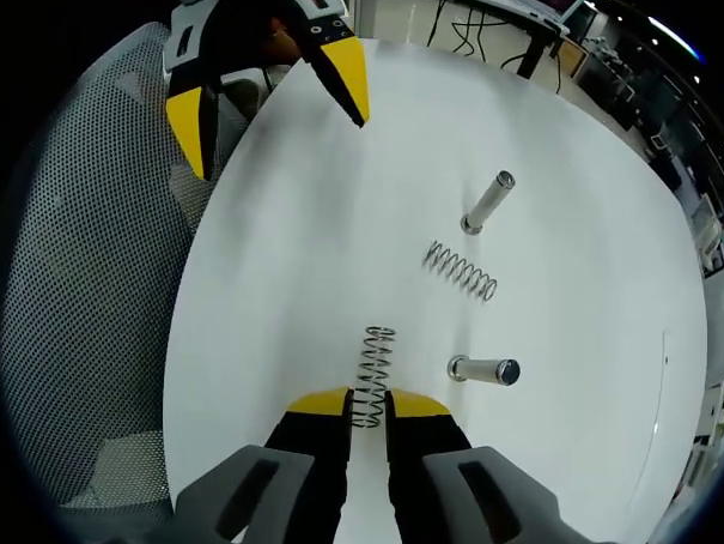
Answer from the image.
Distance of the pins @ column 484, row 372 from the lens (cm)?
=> 10.2cm
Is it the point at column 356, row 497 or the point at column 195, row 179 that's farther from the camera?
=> the point at column 195, row 179
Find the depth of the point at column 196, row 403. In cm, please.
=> 12.9cm
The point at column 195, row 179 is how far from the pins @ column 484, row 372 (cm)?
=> 25.6cm
